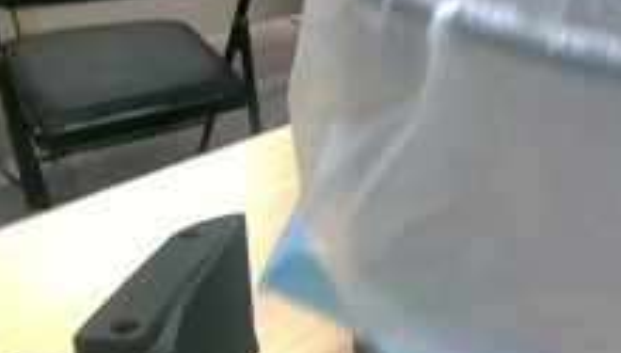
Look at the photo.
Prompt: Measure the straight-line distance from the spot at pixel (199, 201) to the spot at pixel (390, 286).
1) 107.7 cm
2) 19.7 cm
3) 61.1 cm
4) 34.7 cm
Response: 4

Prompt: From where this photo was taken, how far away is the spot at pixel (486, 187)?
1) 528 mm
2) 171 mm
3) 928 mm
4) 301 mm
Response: 2

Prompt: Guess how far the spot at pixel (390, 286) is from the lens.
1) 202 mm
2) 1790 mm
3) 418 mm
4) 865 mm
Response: 1

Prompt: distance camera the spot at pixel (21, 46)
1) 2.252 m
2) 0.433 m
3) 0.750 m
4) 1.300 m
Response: 4

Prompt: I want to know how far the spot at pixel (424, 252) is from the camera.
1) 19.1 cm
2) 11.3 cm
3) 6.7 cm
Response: 1

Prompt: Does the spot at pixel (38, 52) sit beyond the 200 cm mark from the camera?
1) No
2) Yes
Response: 1

